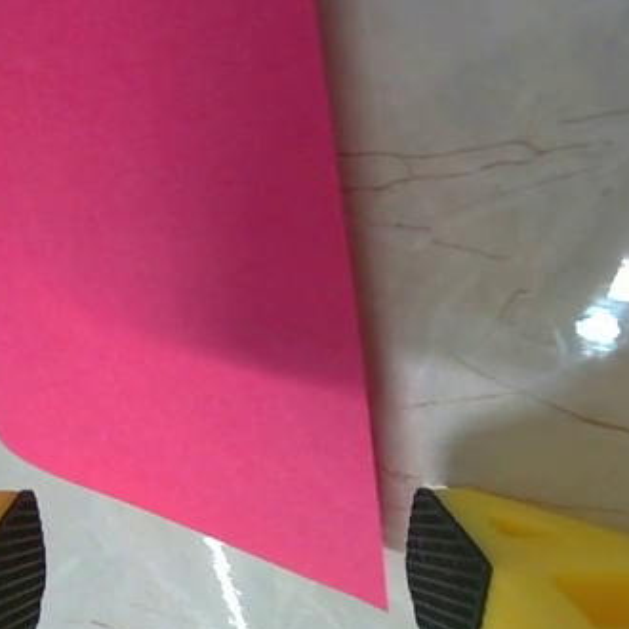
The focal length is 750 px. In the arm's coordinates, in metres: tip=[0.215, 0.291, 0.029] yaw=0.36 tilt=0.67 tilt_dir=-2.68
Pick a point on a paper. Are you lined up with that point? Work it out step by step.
Paper: pixel (96, 33)
Spot straight below the gripper: (306, 439)
Error right in the image ≈ -0.035 m
Error up in the image ≈ 0.052 m
Image right, in the arm's axes = (cos(yaw), sin(yaw)) = (cos(0.36), sin(0.36)) = (0.936, 0.352)
Image up, in the arm's axes = (-sin(yaw), cos(yaw)) = (-0.352, 0.936)
Move = error right × image right + error up × image up = -0.035 × (0.936, 0.352) + 0.052 × (-0.352, 0.936) = (-0.051, 0.036) m
Target = tip + move = (0.215, 0.291) + (-0.051, 0.036) = (0.164, 0.327) m
Distance to move = √((-0.051)² + 0.036²) = 0.062 m
Lined up (within 0.02 m)? 0.062 ≥ 0.02, so no
